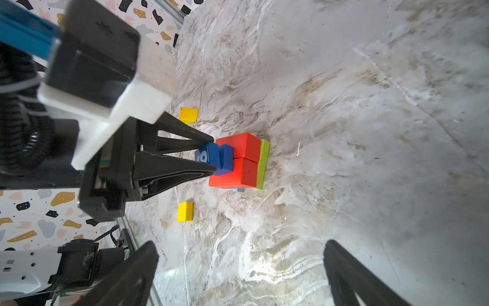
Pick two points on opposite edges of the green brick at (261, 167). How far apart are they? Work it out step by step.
Real size: about 6.0 cm
Opposite edges: (259, 188), (265, 140)
Size in pixels = sqrt((265 - 259)^2 + (188 - 140)^2) = 48 px
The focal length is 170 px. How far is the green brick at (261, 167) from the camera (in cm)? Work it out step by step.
Depth = focal length * real size / size in pixels = 170 * 6.0 / 48 = 21.2 cm
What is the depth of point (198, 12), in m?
0.575
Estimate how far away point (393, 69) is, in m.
0.159
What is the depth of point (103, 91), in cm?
7.7
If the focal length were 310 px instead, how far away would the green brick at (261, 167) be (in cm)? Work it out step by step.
Depth = focal length * real size / size in pixels = 310 * 6.0 / 48 = 38.8 cm
